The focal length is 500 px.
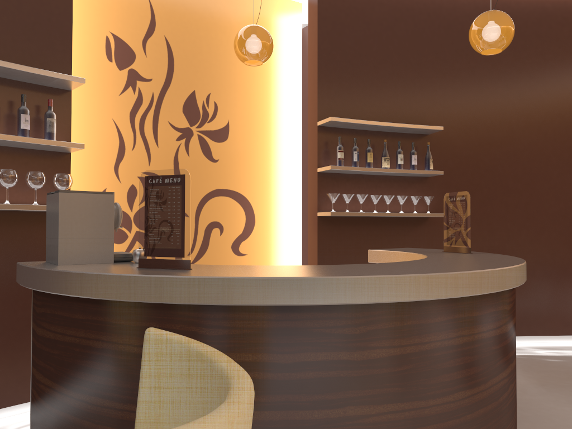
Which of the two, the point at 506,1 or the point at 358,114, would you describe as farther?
the point at 506,1

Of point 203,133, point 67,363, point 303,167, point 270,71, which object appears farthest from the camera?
point 303,167

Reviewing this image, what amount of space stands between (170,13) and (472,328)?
4.08 meters

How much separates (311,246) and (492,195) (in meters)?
2.09

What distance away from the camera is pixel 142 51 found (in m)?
4.60

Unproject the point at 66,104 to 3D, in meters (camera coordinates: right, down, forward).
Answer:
(-1.55, -0.78, 3.51)

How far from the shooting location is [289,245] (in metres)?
5.44

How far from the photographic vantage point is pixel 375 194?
4.98m

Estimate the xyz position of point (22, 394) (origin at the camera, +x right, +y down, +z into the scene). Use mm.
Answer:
(-1747, 1192, 3279)

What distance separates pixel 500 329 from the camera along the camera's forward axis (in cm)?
224

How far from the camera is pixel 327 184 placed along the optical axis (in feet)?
15.6

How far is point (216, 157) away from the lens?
499 cm

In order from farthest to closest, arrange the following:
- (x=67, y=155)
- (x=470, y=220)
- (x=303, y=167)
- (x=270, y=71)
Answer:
(x=303, y=167) > (x=270, y=71) > (x=67, y=155) > (x=470, y=220)

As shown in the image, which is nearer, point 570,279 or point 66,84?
point 66,84

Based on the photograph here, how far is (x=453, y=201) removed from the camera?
341 cm

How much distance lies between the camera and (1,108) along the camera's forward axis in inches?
127

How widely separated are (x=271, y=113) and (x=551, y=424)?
3.76 meters

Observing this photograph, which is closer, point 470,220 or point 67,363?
point 67,363

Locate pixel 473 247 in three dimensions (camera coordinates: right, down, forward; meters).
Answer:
(1.99, 0.35, 5.27)

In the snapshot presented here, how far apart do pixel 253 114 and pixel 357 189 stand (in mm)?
1369

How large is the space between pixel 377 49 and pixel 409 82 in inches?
18.8

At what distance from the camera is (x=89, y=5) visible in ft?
14.3

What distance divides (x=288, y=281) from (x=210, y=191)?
3340mm
